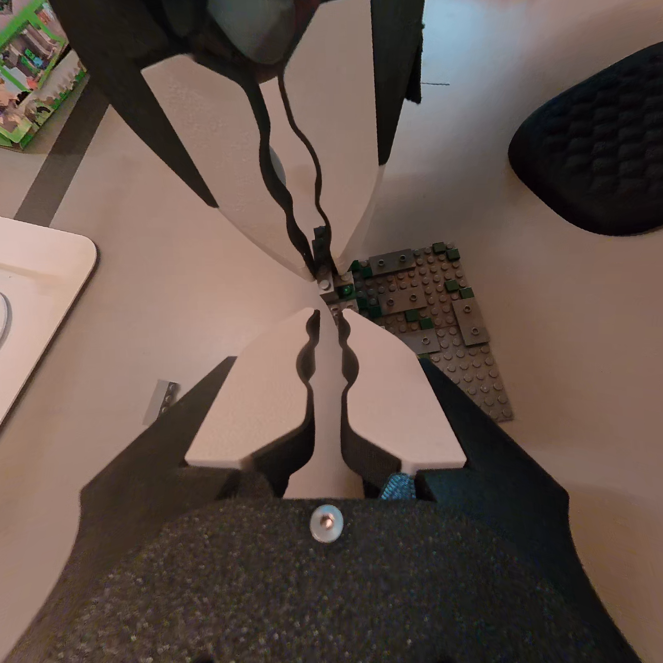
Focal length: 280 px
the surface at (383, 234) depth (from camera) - 8.8 in
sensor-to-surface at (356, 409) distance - 3.0 in
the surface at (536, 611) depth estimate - 1.6 in
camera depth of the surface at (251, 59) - 3.7 in
